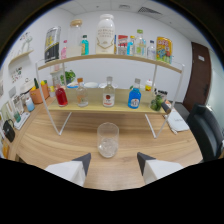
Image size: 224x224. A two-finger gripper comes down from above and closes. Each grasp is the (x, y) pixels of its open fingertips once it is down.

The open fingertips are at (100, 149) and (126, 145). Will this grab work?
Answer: No

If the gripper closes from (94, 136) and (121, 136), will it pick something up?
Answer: Yes

